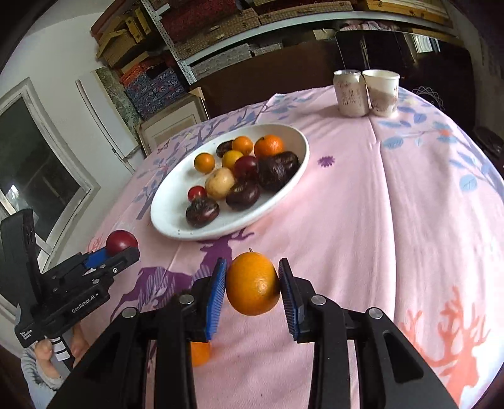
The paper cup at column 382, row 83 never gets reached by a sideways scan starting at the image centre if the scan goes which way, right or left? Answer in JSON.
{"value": "left"}
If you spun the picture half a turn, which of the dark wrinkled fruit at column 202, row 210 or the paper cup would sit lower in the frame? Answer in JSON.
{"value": "the paper cup"}
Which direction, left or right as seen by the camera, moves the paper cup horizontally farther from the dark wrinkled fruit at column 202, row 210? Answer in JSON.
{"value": "right"}
